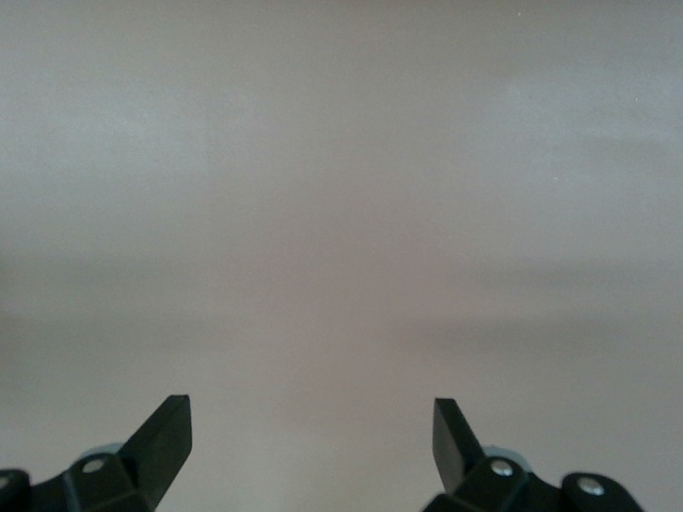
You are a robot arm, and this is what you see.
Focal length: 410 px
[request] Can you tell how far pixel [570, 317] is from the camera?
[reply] Approximately 52.2 cm
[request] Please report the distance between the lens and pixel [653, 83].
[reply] Approximately 47.4 cm
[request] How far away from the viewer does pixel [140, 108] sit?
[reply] Approximately 49.0 cm
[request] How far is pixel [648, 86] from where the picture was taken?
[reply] Approximately 47.4 cm
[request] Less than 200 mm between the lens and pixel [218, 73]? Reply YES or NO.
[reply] NO
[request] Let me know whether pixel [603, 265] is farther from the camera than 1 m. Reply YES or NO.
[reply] NO
